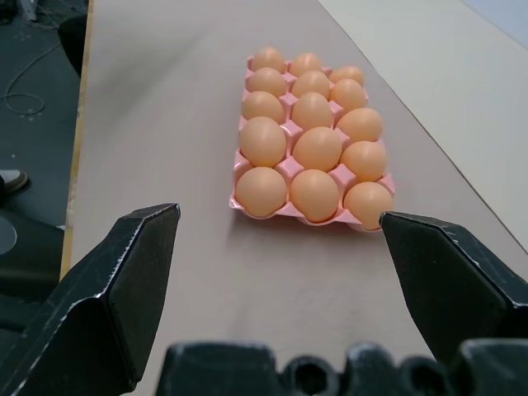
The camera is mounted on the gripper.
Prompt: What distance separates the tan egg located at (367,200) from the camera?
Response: 251 millimeters

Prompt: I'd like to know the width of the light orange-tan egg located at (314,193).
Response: 39 millimeters

